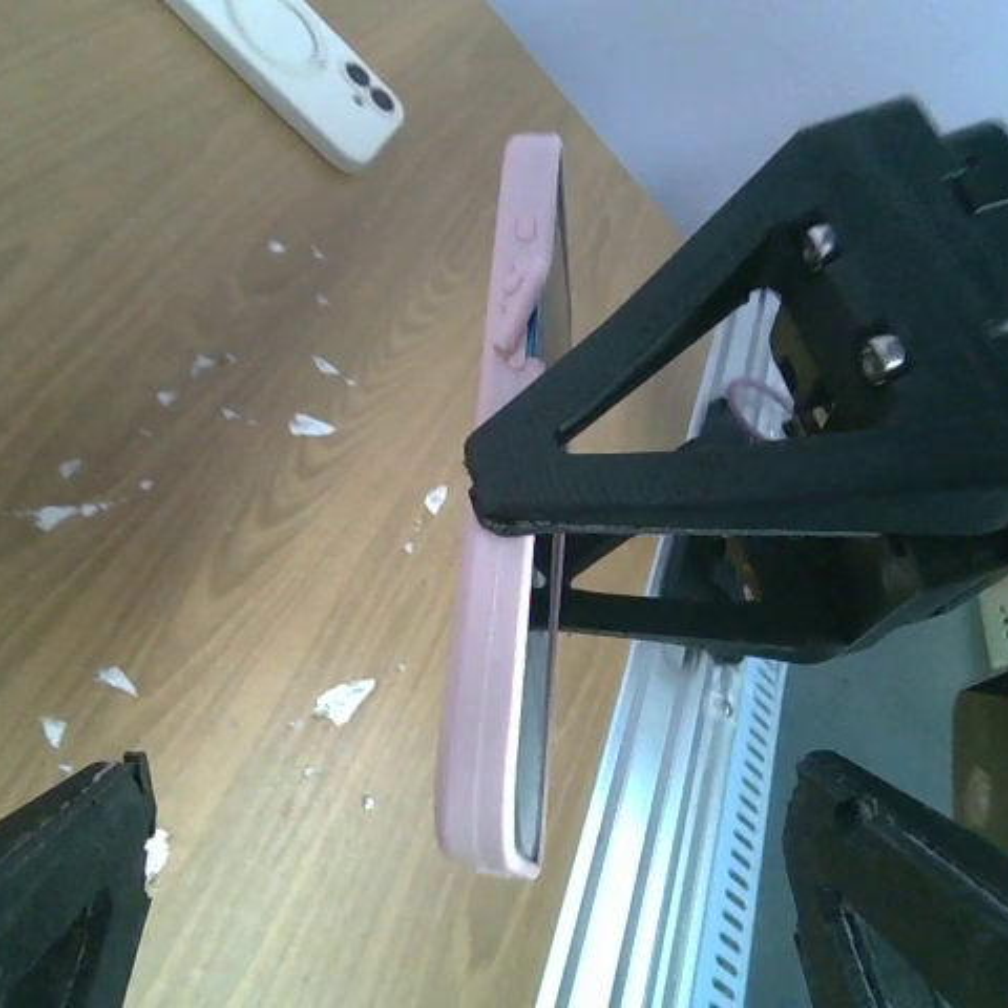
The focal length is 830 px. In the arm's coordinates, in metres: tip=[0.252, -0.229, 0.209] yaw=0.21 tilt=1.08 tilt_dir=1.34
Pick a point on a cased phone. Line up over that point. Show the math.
Cased phone: pixel (500, 547)
Going straight down, the gripper lands at: (33, 888)
Error right in the picture ≈ 0.018 m
Error up in the picture ≈ 0.043 m
Picture right, in the arm's axes = (cos(yaw), sin(yaw)) = (cos(0.21), sin(0.21)) = (0.978, 0.208)
Picture up, in the arm's axes = (-sin(yaw), cos(yaw)) = (-0.208, 0.978)
Move = error right × picture right + error up × picture up = 0.018 × (0.978, 0.208) + 0.043 × (-0.208, 0.978) = (0.009, 0.046) m
Target = tip + move = (0.252, -0.229) + (0.009, 0.046) = (0.261, -0.183) m
Length of the move = √(0.009² + 0.046²) = 0.047 m
Lined up before the move (within 0.02 m)? 0.047 ≥ 0.02, so no
